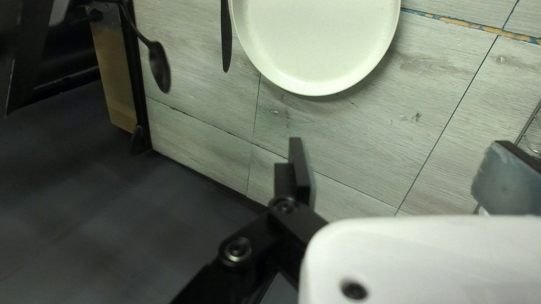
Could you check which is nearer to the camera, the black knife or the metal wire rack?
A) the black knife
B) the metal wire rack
B
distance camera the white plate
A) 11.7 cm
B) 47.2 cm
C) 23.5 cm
B
